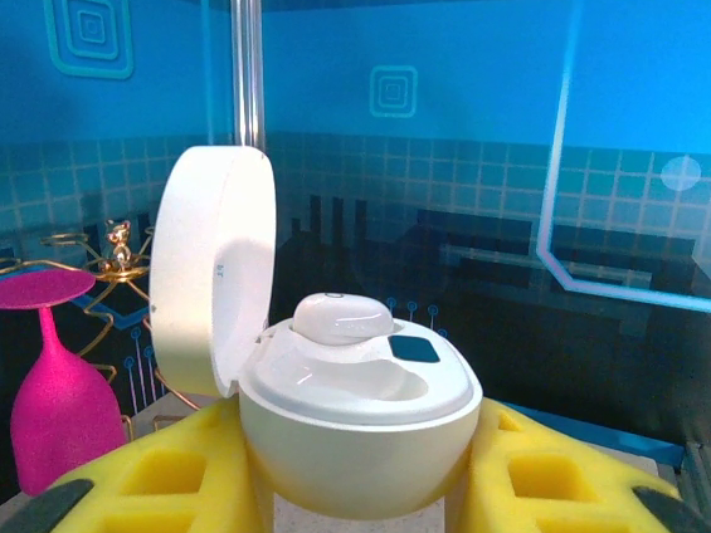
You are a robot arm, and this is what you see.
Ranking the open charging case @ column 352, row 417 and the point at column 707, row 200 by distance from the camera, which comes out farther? the point at column 707, row 200
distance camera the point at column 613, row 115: approximately 24.9 in
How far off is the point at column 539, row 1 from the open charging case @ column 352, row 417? approximately 28.3 in
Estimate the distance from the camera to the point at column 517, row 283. approximately 29.3 in
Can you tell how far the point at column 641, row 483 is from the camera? approximately 2.5 in
